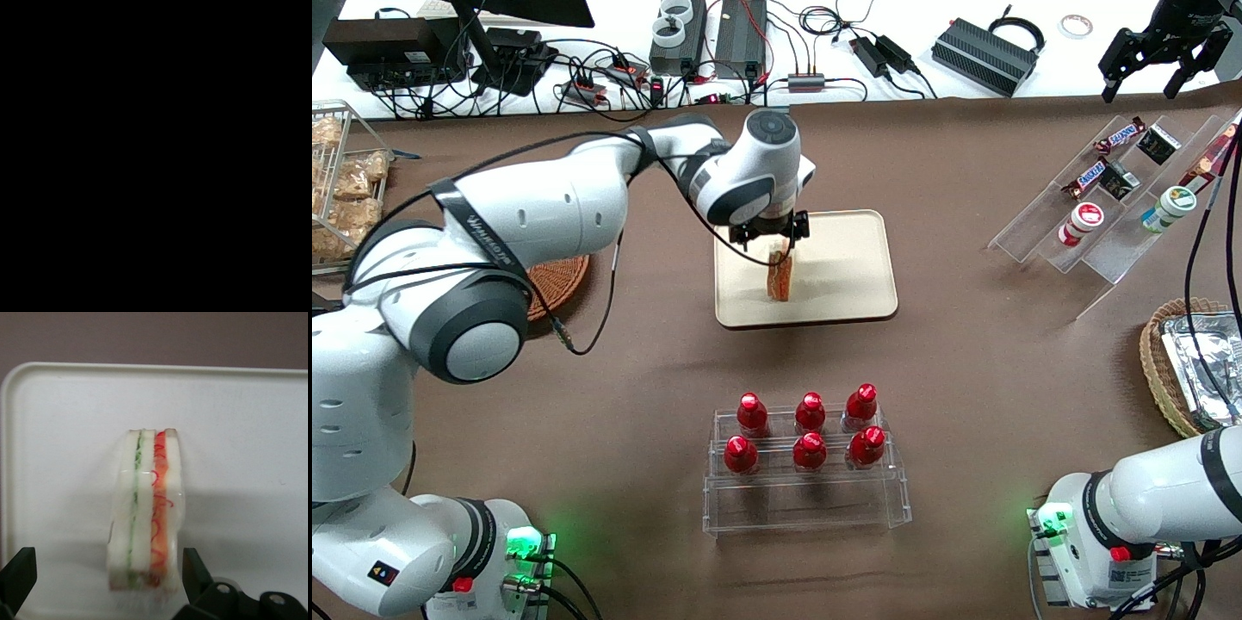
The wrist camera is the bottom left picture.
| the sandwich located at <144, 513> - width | 5.5 cm |
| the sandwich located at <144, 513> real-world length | 13.5 cm |
